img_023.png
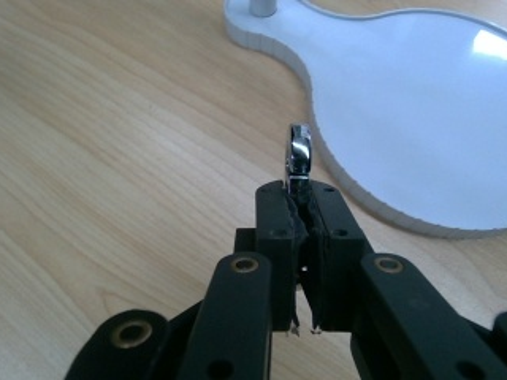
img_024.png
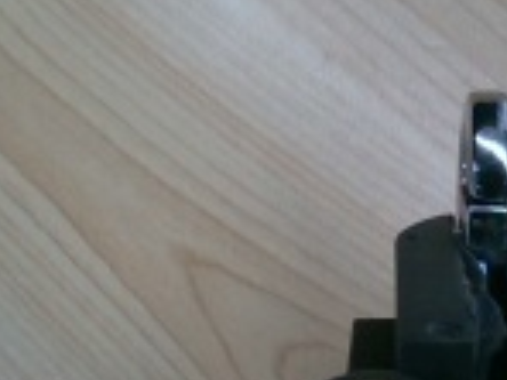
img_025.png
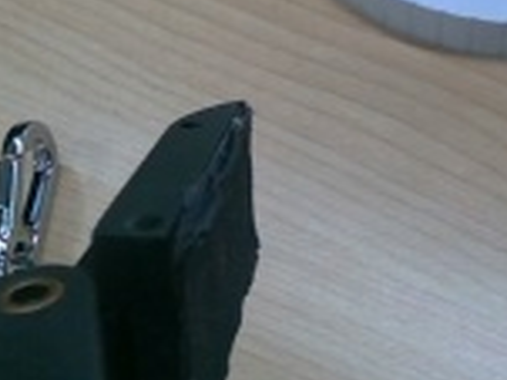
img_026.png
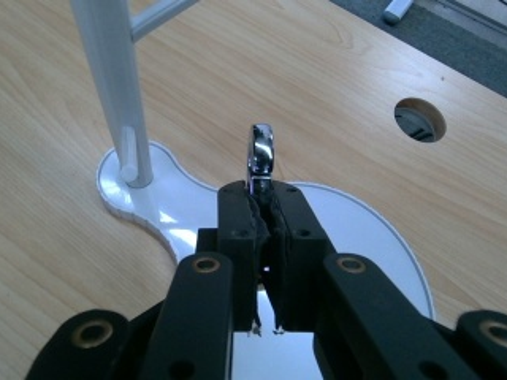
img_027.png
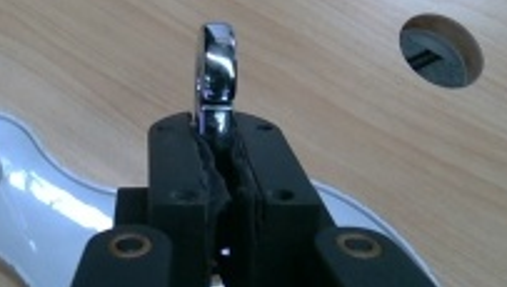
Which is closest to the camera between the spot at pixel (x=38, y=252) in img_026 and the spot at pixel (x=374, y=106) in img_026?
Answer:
spot at pixel (x=38, y=252) in img_026
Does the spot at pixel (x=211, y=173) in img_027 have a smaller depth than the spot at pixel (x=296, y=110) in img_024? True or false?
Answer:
true
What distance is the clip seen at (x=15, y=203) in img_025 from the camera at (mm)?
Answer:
205
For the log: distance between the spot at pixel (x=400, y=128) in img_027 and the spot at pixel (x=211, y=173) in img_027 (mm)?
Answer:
216
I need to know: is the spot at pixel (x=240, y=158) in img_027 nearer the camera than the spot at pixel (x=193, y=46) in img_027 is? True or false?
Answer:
true
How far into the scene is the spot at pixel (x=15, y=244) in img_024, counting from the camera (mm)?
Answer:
175
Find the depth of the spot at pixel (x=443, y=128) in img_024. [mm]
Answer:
164
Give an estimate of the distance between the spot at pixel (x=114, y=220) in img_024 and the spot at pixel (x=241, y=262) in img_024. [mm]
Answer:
30
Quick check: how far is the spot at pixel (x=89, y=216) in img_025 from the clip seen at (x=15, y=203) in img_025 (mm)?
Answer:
20
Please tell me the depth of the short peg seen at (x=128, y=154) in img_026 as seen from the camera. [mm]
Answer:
188
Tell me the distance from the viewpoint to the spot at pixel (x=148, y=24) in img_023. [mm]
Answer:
266
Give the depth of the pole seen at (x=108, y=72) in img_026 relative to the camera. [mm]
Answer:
136
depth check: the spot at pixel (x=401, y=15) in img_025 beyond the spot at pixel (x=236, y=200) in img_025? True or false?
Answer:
true
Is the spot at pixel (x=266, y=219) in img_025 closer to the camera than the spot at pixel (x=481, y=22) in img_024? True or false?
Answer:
false
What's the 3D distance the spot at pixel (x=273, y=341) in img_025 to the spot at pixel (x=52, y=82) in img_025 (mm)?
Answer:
114
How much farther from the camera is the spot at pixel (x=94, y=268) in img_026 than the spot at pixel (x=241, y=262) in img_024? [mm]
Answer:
56
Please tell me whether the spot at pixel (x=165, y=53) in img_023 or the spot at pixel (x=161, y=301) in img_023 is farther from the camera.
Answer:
spot at pixel (x=165, y=53) in img_023
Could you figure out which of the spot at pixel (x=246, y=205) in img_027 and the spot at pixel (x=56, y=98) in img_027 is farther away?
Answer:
spot at pixel (x=56, y=98) in img_027
